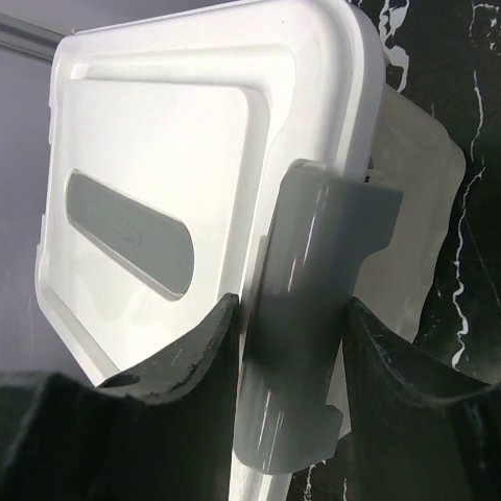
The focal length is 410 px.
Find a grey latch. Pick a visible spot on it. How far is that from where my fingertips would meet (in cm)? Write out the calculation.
Where the fingertips would meet: at (295, 308), depth ≈ 14.9 cm
Grey latch: at (332, 221), depth ≈ 11.9 cm
Ahead = object depth - fingertip depth = 11.9 - 14.9 = -3.0 cm
Right of the fingertips ≈ 1.1 cm
Down from the fingertips ≈ -2.9 cm
Distance = sqrt(ahead^2 + right^2 + down^2) = sqrt((-3.0)^2 + 1.1^2 + (-2.9)^2) = 4.3 cm
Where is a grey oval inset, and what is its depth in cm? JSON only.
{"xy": [146, 240], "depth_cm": 20.2}
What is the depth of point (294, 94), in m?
0.124
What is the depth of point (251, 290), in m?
0.135
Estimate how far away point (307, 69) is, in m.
0.120
